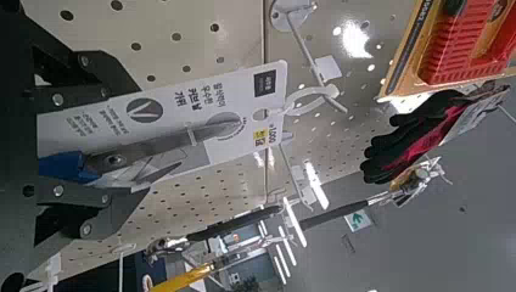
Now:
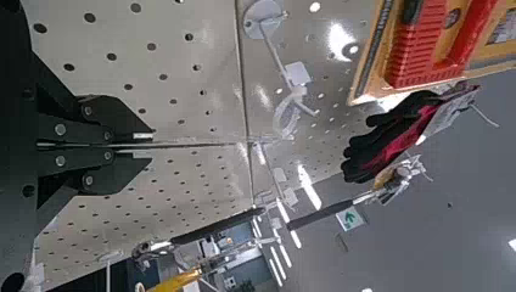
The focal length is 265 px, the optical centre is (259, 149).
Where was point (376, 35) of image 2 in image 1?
[415, 28]
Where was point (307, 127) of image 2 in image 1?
[326, 124]
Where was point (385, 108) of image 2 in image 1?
[406, 109]
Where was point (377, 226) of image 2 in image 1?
[386, 228]
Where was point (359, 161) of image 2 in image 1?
[381, 161]
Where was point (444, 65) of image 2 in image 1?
[484, 61]
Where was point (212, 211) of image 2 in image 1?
[225, 207]
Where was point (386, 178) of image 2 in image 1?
[403, 179]
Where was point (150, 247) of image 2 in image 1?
[166, 243]
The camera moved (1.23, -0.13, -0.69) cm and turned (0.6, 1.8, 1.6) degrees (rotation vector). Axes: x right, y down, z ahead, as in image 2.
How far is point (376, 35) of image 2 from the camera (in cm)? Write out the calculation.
In image 1: (415, 28)
Lens distortion: small
With the camera's turn undone = (415, 28) rotated by (-0.6, -1.8, -1.6) degrees = (400, 29)
Disparity in x = 400 - 376 = 24 px
Pixels from centre = 400 - 259 = 141 px
Depth = (focal length · move right - pixels from centre · move ahead) / disparity = (265 · 1.23 - 141 · (-0.69)) / 24 = (325.95 - (-97.29)) / 24 = 423.24 / 24 = 17.6 cm
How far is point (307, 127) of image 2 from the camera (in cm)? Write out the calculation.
In image 1: (326, 124)
Lens distortion: small
With the camera's turn undone = (326, 124) rotated by (-0.6, -1.8, -1.6) degrees = (316, 125)
Disparity in x = 316 - 307 = 9 px, too small to triangulate
Estimated depth ≈ 37.2 cm
